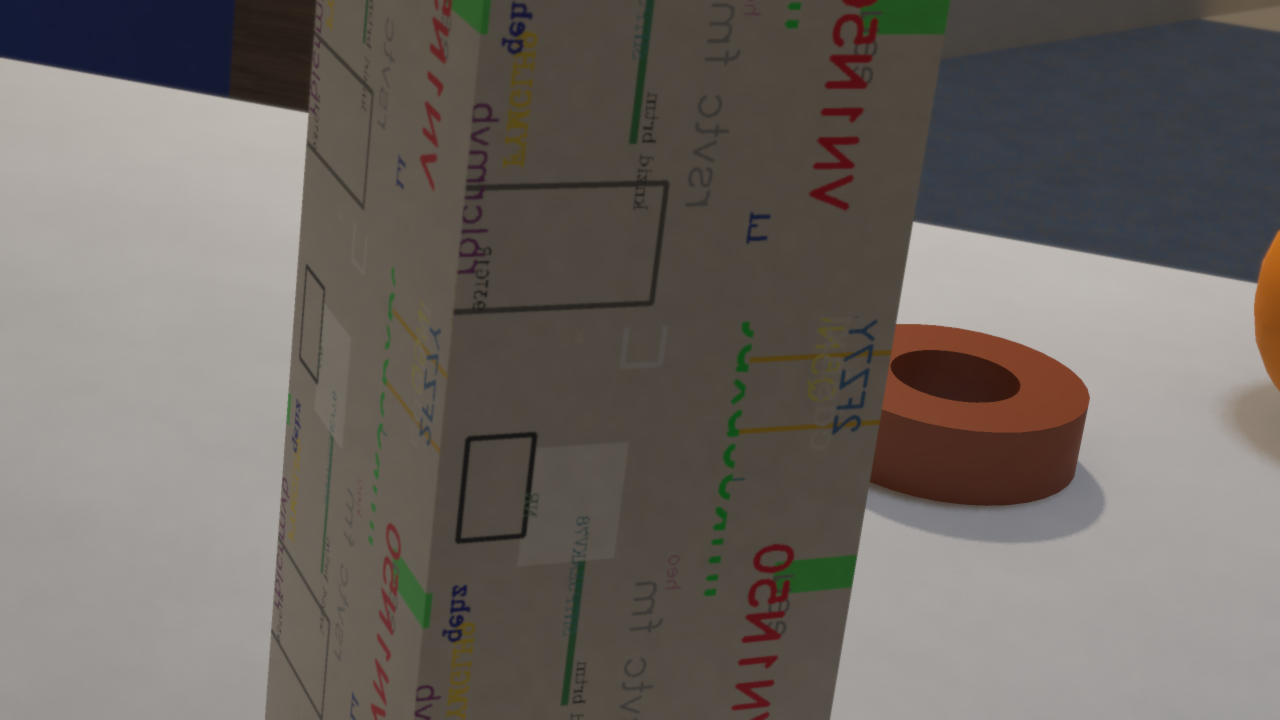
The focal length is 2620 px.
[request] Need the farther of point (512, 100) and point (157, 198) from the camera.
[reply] point (157, 198)
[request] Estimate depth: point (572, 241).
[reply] 36.9 cm
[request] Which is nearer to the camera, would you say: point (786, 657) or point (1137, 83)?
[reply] point (786, 657)
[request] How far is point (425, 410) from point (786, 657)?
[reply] 7.6 cm
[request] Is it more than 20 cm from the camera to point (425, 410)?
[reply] yes
